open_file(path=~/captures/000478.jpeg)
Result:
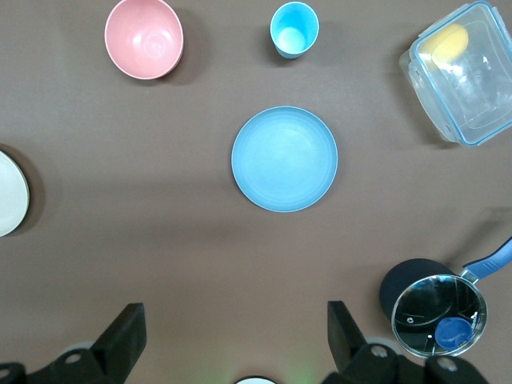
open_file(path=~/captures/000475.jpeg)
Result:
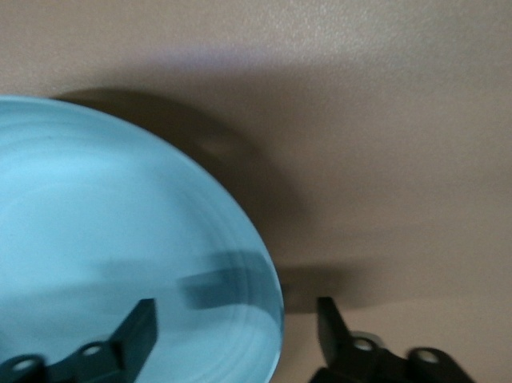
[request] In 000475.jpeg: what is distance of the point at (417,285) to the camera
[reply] The range from the camera to the point at (417,285) is 161 mm.
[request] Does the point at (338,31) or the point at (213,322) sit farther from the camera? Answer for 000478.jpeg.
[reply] Comparing the point at (213,322) and the point at (338,31), the more distant object is the point at (213,322).
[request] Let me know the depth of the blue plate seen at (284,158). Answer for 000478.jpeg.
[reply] The distance between the lens and the blue plate seen at (284,158) is 608 mm.
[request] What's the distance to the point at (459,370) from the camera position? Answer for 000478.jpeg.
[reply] In camera coordinates, the point at (459,370) has a depth of 91 mm.
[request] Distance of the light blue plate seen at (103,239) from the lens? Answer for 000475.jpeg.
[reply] The camera is separated from the light blue plate seen at (103,239) by 158 mm.
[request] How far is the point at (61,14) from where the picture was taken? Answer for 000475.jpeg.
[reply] The point at (61,14) lies at roughly 123 mm from the camera.
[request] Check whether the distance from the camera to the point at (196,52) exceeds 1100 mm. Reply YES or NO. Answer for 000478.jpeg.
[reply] NO
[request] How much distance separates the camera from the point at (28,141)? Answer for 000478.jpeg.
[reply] The image puts the point at (28,141) at a depth of 625 mm.
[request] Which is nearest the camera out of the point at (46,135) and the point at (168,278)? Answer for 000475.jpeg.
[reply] Of the point at (46,135) and the point at (168,278), the camera is closer to the point at (46,135).
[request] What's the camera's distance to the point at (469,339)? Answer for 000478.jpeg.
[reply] Judging by eye, the point at (469,339) is 540 mm from the camera.
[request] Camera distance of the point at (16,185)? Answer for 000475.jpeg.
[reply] Judging by eye, the point at (16,185) is 148 mm from the camera.
